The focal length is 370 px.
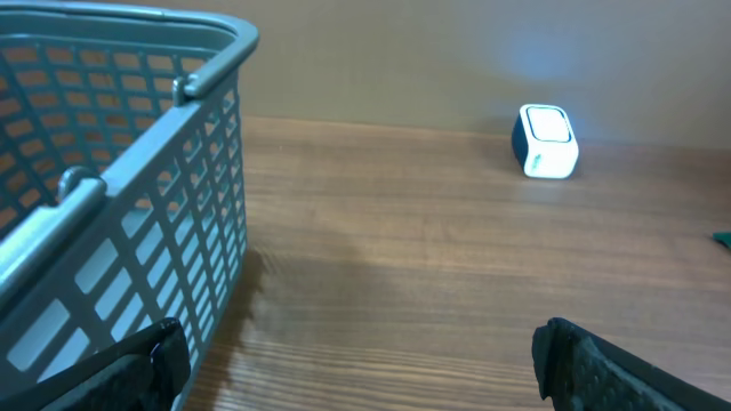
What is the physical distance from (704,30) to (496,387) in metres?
0.706

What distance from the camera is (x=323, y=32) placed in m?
0.661

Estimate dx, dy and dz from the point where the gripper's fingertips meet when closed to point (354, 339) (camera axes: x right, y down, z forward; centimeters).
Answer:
(-1.3, 11.2, 30.9)

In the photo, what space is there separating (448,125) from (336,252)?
0.410 m

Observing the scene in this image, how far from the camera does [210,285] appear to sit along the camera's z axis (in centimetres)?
34.3

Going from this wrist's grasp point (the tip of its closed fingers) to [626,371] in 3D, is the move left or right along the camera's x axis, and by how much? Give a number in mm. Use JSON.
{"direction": "right", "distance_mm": 48}

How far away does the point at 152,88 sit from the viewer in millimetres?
376

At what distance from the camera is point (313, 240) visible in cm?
51.3

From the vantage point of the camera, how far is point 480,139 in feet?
2.460

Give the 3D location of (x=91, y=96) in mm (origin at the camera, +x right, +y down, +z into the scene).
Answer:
(-289, -116, 386)

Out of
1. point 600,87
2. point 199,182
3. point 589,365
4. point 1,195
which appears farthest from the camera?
point 600,87

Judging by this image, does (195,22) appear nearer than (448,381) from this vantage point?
Yes

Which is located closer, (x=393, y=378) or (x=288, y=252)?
(x=393, y=378)

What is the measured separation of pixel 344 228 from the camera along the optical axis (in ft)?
1.755

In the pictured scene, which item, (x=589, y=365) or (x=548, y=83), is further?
(x=548, y=83)

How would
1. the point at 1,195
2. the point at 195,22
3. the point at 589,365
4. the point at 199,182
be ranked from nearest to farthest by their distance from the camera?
the point at 589,365 → the point at 199,182 → the point at 195,22 → the point at 1,195

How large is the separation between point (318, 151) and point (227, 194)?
1.157 ft

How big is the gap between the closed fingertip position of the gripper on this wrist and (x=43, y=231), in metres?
0.128

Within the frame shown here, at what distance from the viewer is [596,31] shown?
2.094 ft

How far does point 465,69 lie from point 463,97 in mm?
56

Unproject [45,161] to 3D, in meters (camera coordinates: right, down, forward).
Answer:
(-0.360, -0.051, 0.410)

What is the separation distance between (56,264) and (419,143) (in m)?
0.640

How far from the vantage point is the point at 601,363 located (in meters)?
0.073

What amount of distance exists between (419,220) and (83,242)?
44.8 centimetres

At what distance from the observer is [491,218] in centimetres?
57.1

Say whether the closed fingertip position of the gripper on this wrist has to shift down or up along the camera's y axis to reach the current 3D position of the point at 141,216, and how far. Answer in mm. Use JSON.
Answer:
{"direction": "up", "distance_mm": 28}

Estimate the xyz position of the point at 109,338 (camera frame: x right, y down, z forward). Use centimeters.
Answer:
(-13.7, 7.0, 19.5)
